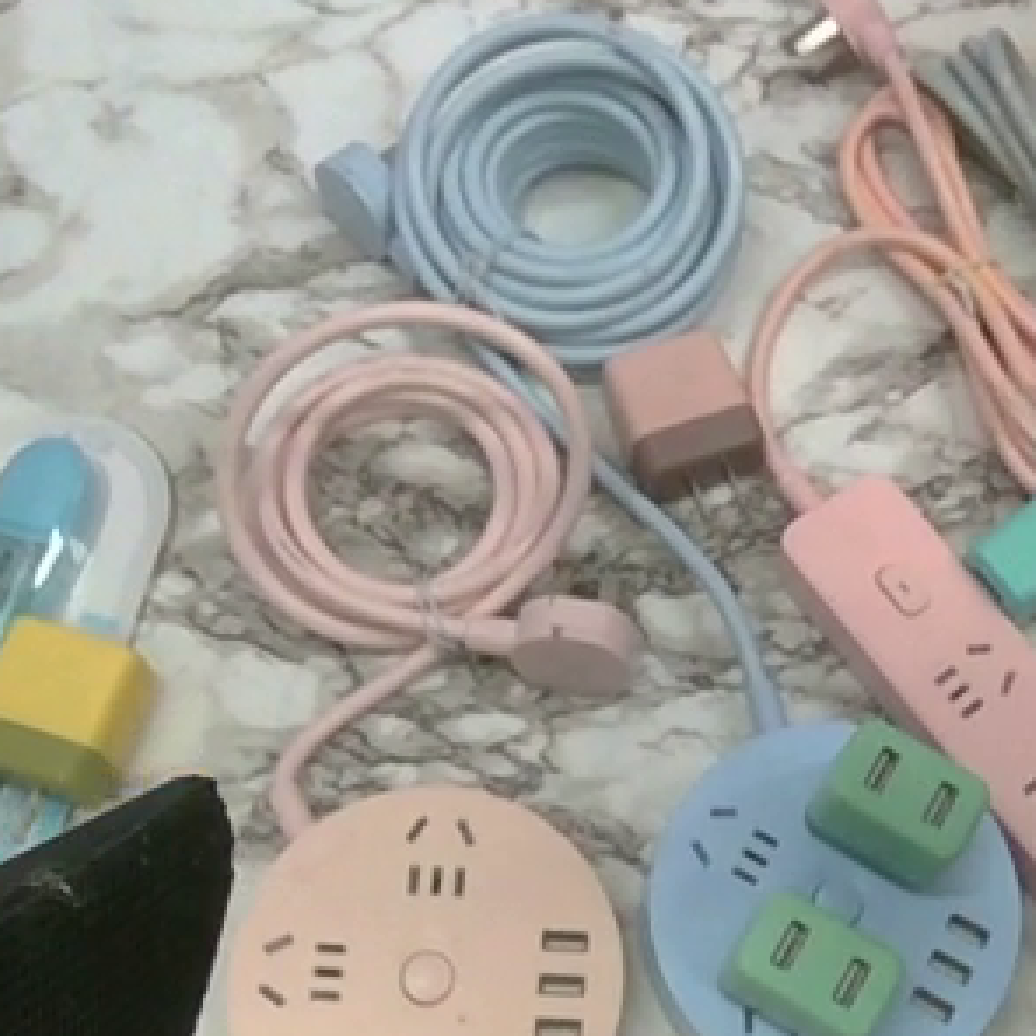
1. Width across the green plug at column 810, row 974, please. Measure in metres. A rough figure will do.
Something like 0.04 metres.
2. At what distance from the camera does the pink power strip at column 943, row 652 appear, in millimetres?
It's about 466 millimetres away.
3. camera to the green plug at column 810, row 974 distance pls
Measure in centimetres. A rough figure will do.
About 38 centimetres.
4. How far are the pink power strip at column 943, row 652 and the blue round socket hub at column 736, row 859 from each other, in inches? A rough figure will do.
They're about 4 inches apart.
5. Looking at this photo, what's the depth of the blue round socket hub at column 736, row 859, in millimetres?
It's about 436 millimetres away.
